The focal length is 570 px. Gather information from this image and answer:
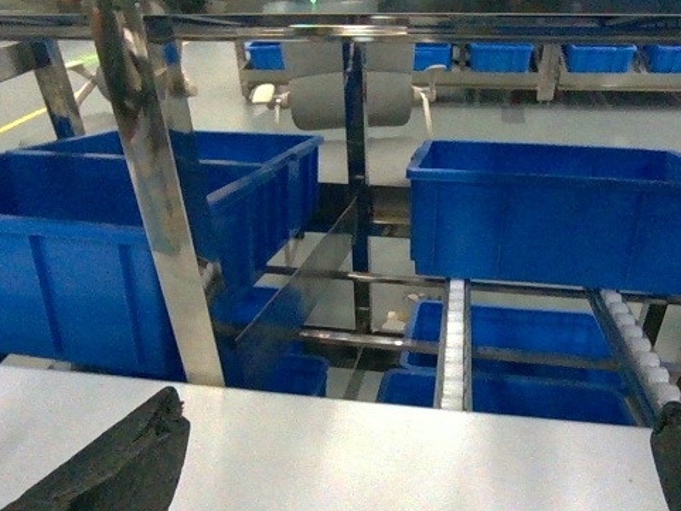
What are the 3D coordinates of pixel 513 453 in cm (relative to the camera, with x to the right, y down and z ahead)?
(13.8, 15.8, 43.9)

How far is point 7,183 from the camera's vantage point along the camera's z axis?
3.134 ft

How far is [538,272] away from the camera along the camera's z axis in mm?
852

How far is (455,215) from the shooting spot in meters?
0.846

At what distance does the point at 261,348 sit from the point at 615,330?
1.548ft

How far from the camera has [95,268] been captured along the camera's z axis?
1.875ft

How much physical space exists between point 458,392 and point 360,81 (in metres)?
0.673

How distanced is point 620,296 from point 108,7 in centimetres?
75.4

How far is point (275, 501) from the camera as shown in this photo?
416 millimetres

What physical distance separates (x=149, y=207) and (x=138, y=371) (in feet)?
0.849

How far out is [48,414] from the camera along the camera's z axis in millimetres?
504

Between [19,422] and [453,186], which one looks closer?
[19,422]

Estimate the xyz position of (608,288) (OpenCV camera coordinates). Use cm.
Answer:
(40.6, 4.9, 83.8)

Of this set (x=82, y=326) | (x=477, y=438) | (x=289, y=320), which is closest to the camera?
(x=477, y=438)

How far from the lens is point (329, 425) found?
47.6cm

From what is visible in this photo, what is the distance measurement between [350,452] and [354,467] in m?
0.015

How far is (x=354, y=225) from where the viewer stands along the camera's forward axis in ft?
3.832

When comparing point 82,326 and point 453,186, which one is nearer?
point 82,326

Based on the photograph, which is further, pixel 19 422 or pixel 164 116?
pixel 19 422

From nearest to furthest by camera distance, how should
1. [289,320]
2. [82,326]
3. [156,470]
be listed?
[156,470], [82,326], [289,320]

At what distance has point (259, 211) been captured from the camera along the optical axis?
0.850m

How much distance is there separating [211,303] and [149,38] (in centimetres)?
20.8

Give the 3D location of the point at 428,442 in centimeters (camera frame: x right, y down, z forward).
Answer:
(7.2, 15.3, 45.5)
